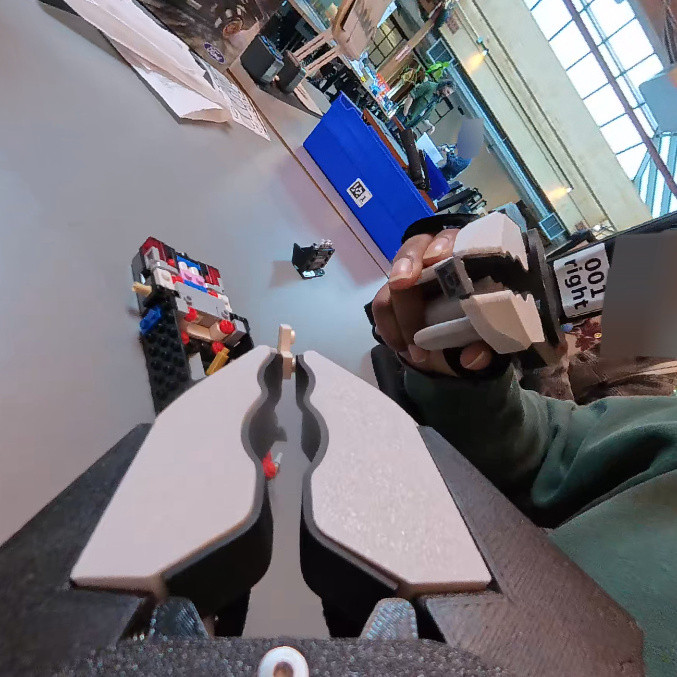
Q1. So how far away from us is the partly built lego model seen at (185, 314) in this picture? Use cm.
A1. The partly built lego model seen at (185, 314) sits about 19.9 cm away.

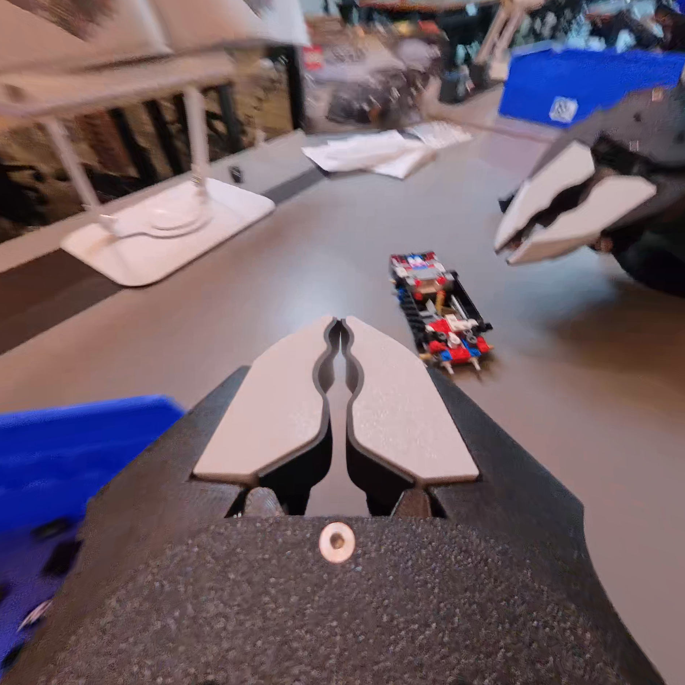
Q2. So how far away from us is the part-built lego car seen at (439, 312) in this picture? Use cm.
A2. The part-built lego car seen at (439, 312) sits about 27.0 cm away.

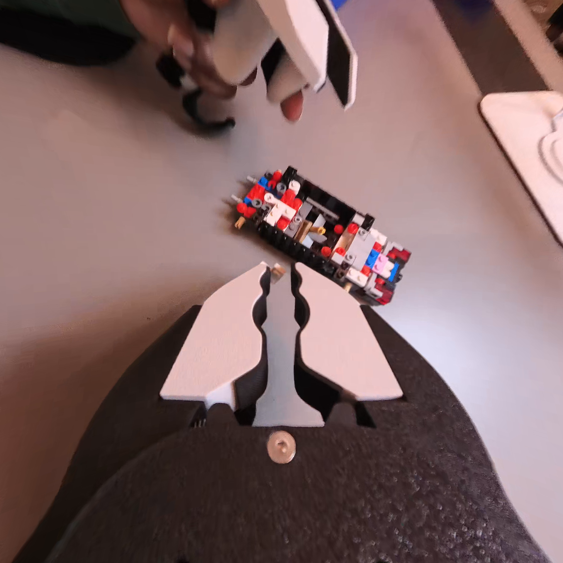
Q3. So how far away from us is the part-built lego car seen at (320, 231) in this picture? Use cm.
A3. The part-built lego car seen at (320, 231) sits about 17.9 cm away.

